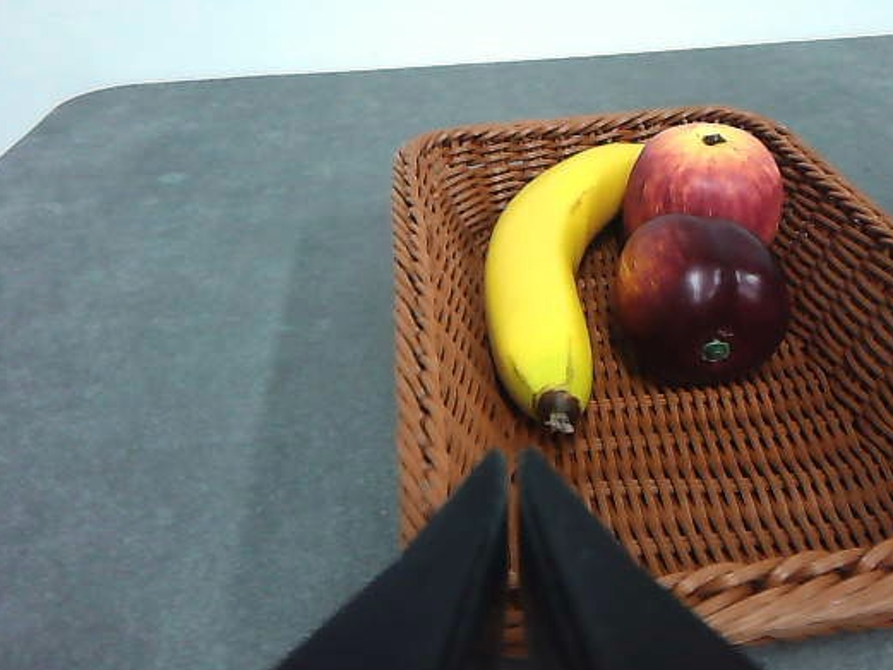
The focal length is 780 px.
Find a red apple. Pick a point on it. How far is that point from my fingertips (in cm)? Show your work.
Where the fingertips would meet: at (519, 472), depth ≈ 12.3 cm
Red apple: at (701, 180), depth ≈ 33.8 cm
Ahead = object depth - fingertip depth = 33.8 - 12.3 = 21.5 cm
Right of the fingertips ≈ 8.1 cm
Down from the fingertips ≈ -7.5 cm
Straight-line distance = √(ahead² + right² + down²) = √(21.5² + 8.1² + (-7.5)²) = 24.2 cm
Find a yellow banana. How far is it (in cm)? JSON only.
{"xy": [544, 275], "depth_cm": 31.0}
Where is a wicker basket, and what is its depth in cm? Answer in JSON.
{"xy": [861, 561], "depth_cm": 18.4}
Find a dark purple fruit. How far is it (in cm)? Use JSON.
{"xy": [701, 297], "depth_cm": 28.3}
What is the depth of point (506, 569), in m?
0.112
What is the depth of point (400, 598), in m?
0.080
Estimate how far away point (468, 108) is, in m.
0.634
